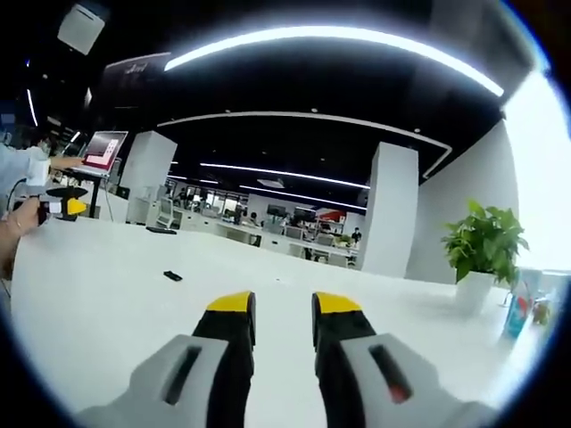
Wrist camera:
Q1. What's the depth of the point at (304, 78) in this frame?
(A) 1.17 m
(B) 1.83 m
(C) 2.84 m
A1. B

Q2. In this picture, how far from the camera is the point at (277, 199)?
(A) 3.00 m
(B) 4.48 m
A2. B

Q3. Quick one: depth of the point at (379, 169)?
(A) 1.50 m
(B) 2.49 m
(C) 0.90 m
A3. B

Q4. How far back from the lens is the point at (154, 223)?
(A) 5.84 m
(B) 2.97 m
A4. B

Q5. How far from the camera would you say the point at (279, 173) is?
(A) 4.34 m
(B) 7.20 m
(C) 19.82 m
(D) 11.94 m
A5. A

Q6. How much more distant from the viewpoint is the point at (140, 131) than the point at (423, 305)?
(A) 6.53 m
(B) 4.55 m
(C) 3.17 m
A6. C

